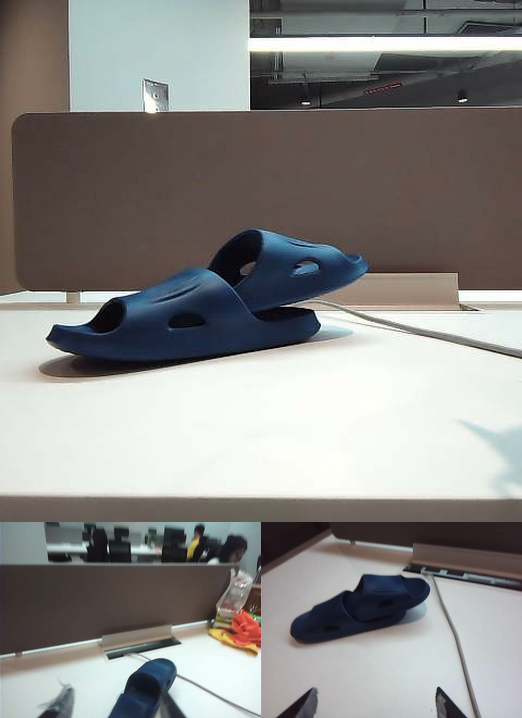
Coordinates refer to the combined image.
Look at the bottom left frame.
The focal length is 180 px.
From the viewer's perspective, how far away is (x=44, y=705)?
537 millimetres

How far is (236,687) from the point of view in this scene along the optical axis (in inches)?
26.14

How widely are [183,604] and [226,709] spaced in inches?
20.05

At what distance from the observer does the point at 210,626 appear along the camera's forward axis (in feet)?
3.537

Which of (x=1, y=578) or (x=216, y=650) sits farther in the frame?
(x=216, y=650)

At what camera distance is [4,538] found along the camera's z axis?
1.497 meters

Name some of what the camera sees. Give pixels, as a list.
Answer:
- metal cable hatch [138, 640]

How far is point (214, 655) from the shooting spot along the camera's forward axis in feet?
2.713

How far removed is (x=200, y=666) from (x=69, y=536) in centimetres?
315.9

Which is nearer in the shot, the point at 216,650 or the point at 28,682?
the point at 28,682

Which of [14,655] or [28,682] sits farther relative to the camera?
[14,655]

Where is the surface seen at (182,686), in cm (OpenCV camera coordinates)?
(16.9, 22.9, 64.8)

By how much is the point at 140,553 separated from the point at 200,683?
9.919ft

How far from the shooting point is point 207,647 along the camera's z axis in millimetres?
877

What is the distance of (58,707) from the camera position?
0.081 metres

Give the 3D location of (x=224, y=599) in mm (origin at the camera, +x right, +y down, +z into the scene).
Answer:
(471, -109, 974)

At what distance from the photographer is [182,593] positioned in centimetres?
89.9

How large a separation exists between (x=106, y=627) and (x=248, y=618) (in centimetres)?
68.9
